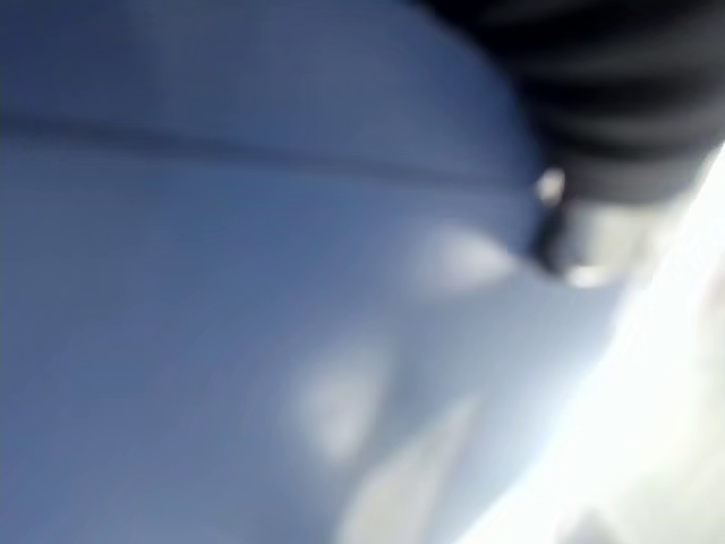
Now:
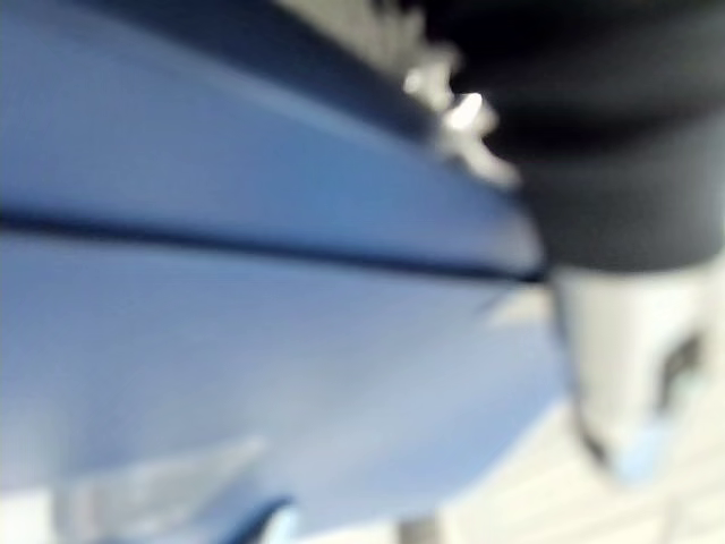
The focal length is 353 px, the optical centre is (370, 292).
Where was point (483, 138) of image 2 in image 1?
moved
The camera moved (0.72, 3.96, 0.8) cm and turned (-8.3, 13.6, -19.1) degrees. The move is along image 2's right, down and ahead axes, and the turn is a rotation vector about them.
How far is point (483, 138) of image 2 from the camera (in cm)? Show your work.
Same point in image 1: it moved, so can't triangulate
Depth by eye ≈ 11.1 cm
